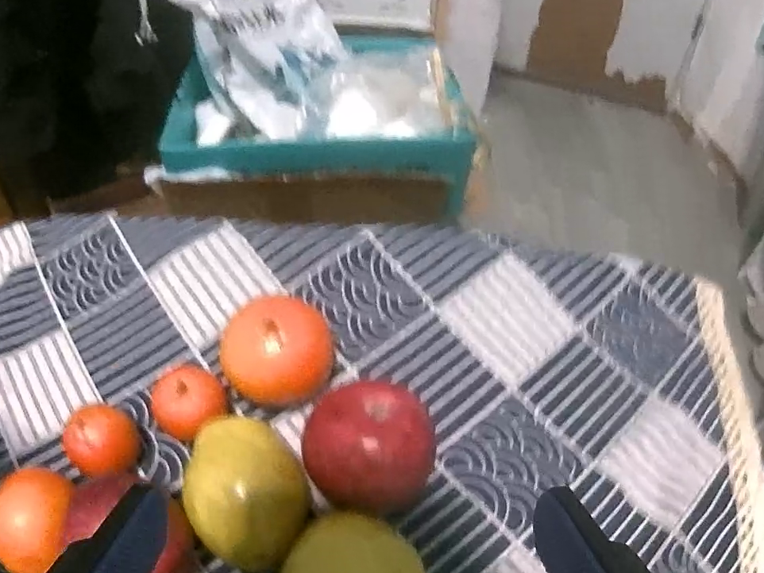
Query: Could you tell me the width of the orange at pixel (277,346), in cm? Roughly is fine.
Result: 6 cm
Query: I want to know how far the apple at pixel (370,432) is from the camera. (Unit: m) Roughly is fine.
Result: 0.23 m
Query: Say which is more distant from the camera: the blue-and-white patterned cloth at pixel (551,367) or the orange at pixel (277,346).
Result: the blue-and-white patterned cloth
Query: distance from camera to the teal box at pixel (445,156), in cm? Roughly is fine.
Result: 49 cm
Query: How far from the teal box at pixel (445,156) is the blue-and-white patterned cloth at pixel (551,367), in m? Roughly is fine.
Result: 0.29 m
